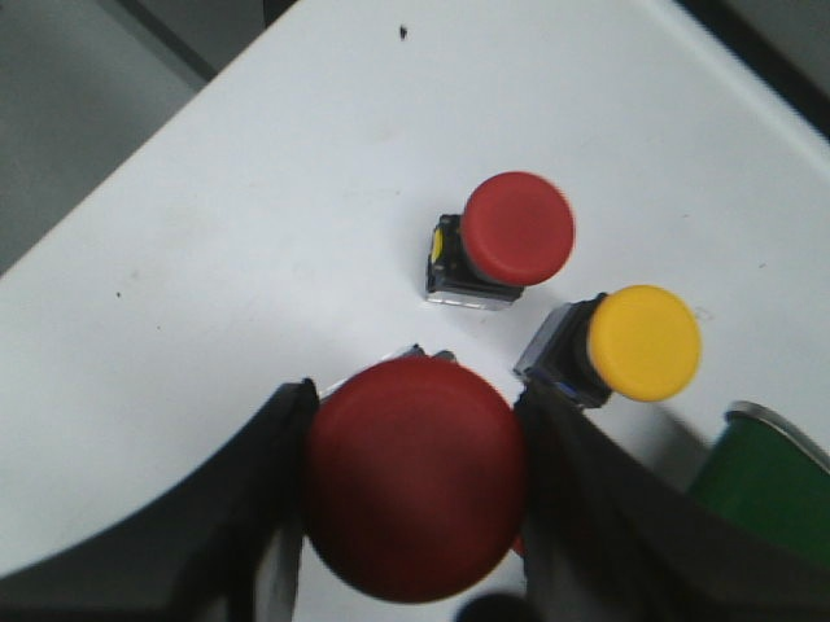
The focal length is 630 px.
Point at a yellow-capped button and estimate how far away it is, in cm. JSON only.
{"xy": [643, 336], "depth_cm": 20.8}
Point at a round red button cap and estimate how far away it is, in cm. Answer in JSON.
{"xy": [416, 472], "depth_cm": 10.5}
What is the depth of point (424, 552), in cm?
10.2
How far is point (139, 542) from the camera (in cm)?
6.9
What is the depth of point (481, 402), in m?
0.110
